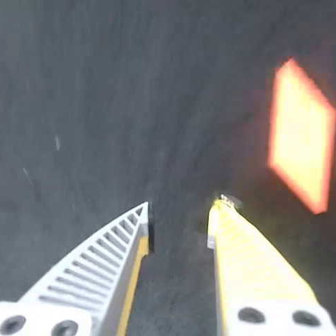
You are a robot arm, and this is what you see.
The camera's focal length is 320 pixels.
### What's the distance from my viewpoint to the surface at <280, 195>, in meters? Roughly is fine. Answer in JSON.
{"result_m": 0.16}

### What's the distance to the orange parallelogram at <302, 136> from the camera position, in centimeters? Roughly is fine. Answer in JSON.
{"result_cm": 16}

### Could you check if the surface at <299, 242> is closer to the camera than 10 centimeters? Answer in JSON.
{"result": false}

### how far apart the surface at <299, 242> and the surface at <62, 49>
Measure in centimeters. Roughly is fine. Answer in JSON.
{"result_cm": 16}

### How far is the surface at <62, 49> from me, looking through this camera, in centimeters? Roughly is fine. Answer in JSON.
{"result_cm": 17}

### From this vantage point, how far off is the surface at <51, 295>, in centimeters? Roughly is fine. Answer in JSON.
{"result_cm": 8}

